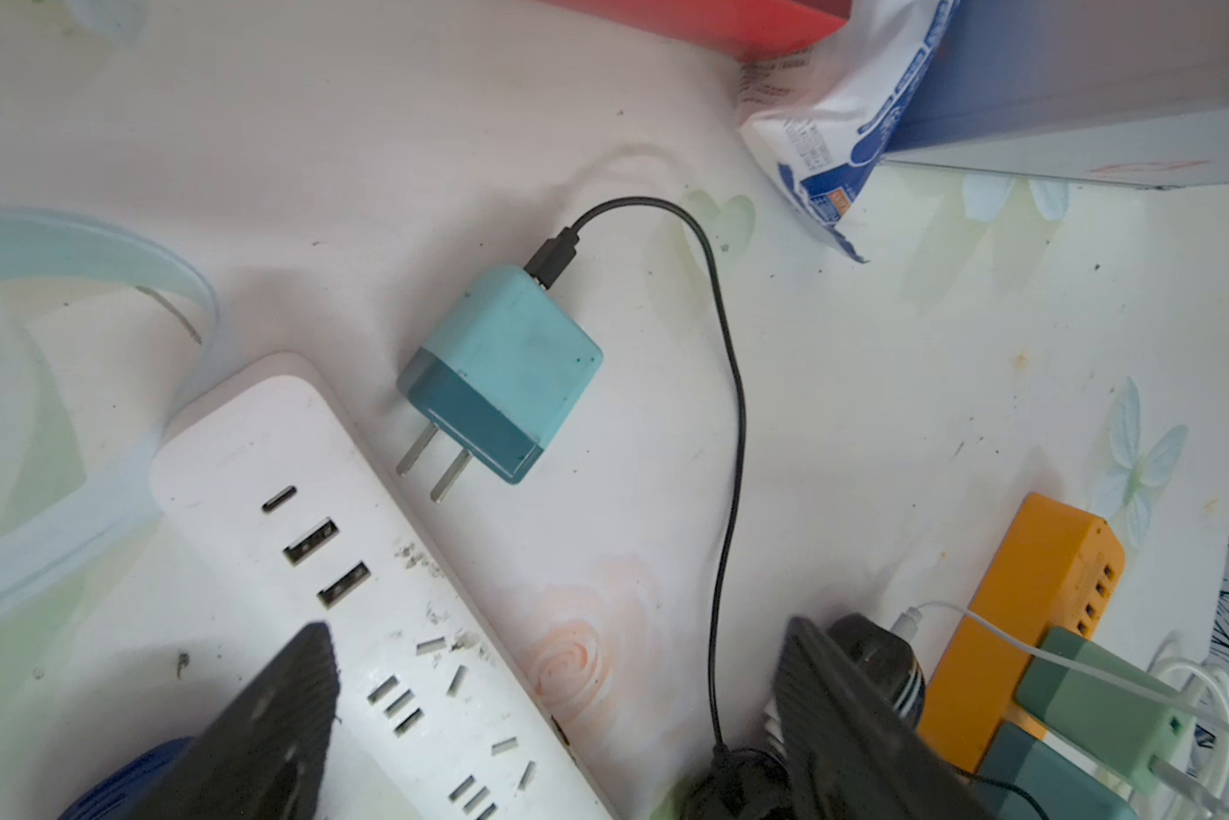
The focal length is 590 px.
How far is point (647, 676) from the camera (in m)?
0.226
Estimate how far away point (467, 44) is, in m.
0.172
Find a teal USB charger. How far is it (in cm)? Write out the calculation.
Position in the image: (496, 378)
Edge pixels: (431, 332), (556, 432)
Span in the image = sqrt((556 - 431)^2 + (432 - 332)^2) = 160 px
True span: about 4.4 cm
Depth = focal length * true span / span in the image = 590 * 4.4 / 160 = 16.2 cm
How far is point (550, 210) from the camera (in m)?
0.188
